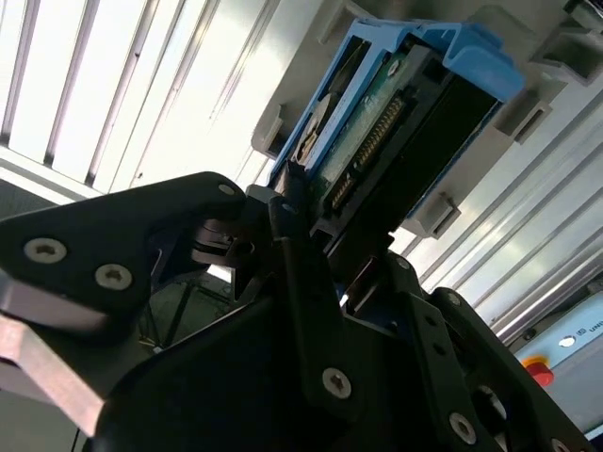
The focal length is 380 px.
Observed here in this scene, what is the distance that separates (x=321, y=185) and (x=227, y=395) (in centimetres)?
8.9

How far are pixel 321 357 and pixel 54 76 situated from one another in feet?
1.188

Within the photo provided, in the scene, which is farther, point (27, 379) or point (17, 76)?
point (17, 76)

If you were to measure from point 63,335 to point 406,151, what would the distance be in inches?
3.74

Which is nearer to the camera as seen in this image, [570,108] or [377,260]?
[377,260]

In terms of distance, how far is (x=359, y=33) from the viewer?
0.588ft

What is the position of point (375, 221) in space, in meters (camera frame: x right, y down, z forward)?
(0.025, -0.001, 0.121)

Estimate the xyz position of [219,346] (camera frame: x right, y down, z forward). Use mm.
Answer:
(-15, 23, 69)

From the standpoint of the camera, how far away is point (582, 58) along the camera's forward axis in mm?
278

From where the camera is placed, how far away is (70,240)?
70mm

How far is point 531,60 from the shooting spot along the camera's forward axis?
0.302 meters

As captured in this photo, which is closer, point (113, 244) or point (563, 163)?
point (113, 244)

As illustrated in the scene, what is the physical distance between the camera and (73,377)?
5.9cm

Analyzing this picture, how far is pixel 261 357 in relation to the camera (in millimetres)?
71

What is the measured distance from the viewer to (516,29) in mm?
168

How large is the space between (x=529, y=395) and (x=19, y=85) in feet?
1.353

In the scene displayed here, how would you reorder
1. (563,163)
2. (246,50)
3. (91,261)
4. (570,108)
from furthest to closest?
1. (563,163)
2. (570,108)
3. (246,50)
4. (91,261)

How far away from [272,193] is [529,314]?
451 mm

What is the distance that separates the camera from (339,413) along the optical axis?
60 millimetres

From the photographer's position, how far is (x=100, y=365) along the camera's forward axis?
6.2cm

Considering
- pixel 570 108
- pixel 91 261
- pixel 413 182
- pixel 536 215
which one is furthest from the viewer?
pixel 536 215

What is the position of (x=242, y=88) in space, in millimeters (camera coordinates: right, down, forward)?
(-49, -117, 323)

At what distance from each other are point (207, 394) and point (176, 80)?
0.313 metres
